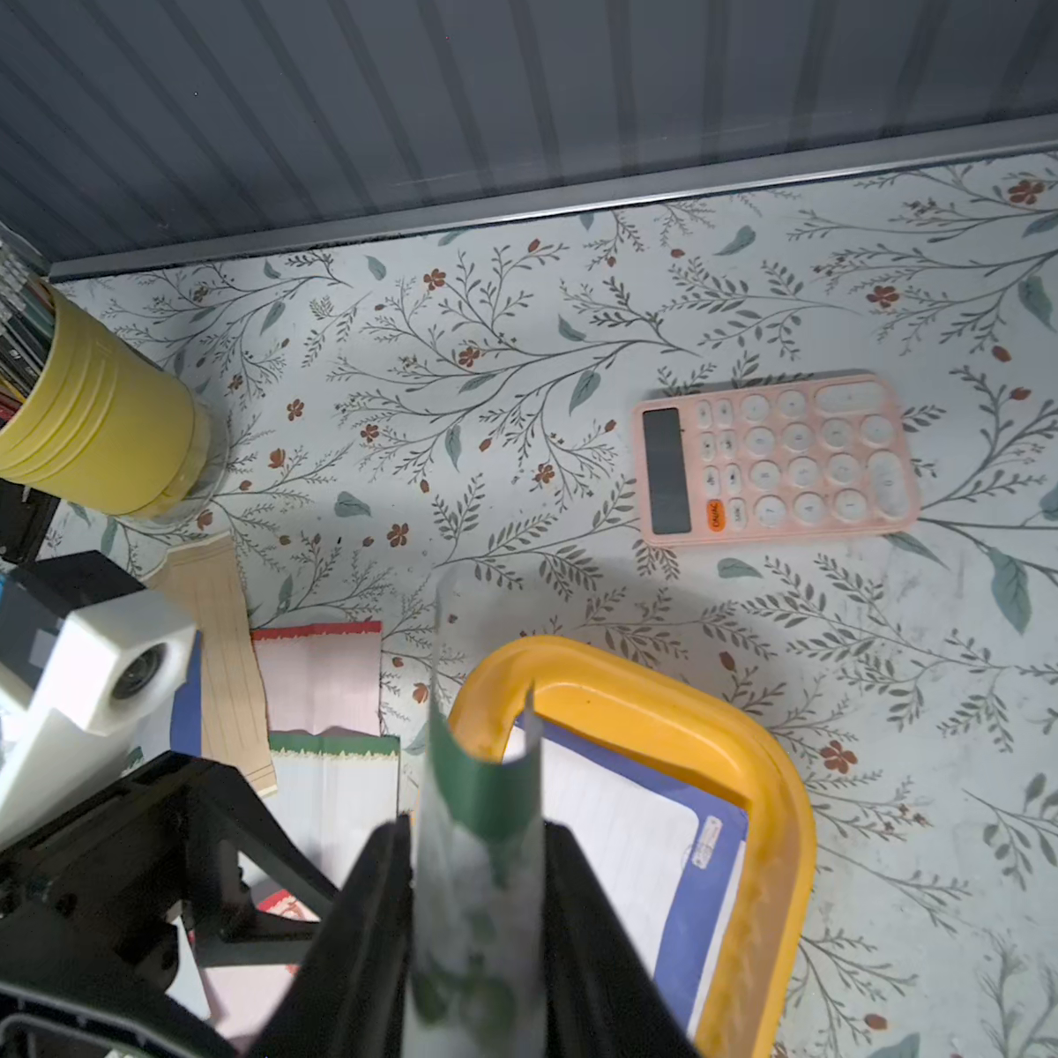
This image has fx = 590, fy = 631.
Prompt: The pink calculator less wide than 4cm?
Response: no

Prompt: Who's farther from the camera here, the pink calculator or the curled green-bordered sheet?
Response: the pink calculator

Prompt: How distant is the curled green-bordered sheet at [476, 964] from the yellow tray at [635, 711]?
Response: 27.0cm

